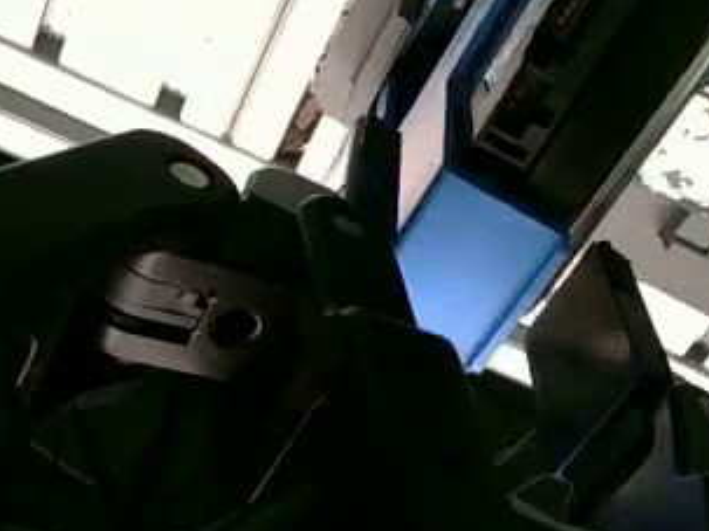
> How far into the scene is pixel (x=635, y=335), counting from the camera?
Roughly 13.0 cm
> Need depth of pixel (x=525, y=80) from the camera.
Roughly 12.2 cm
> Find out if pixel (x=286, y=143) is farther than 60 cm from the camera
No
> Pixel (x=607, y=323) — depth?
Roughly 13.6 cm
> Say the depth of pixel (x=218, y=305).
Roughly 10.6 cm
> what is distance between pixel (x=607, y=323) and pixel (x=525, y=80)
Roughly 3.9 cm
